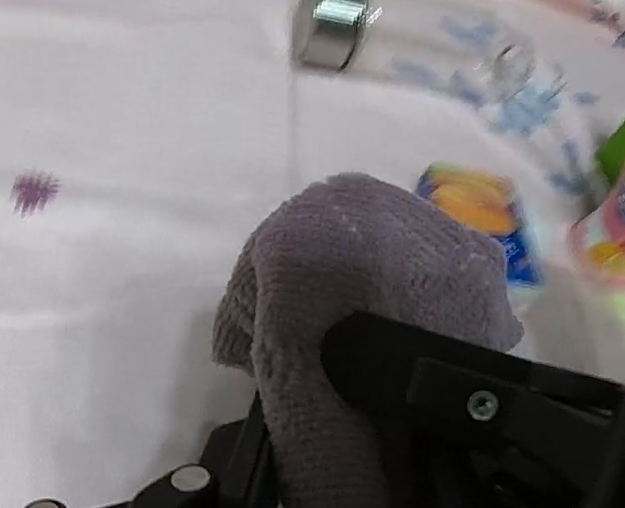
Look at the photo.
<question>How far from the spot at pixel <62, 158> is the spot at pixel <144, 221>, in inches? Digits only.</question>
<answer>2.3</answer>
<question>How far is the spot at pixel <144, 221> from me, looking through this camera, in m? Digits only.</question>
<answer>0.215</answer>
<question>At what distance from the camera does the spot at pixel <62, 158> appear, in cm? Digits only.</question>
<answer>22.4</answer>
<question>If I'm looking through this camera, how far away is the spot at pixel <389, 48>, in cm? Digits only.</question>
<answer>35.9</answer>
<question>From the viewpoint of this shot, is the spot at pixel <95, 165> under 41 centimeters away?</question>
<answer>Yes</answer>
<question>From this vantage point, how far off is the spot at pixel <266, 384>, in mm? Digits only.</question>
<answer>98</answer>
